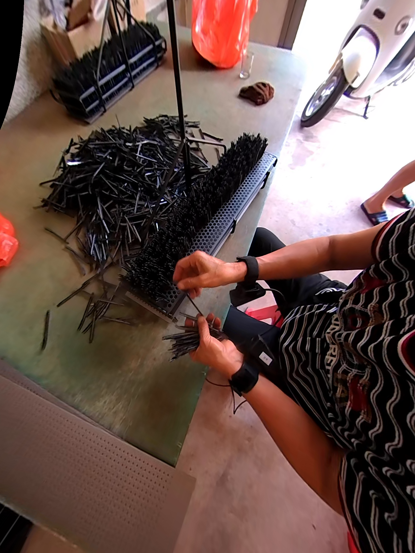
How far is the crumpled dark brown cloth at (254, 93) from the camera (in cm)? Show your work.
Edge pixels: (240, 98), (273, 87)
Physical size ≈ 15.2 cm
Apparent size = sqrt((273 - 240)^2 + (98 - 87)^2) = 35 px
Focal length ≈ 180 px
Depth = focal length * physical size / apparent size = 180 * 15.2 / 35 = 78.2 cm
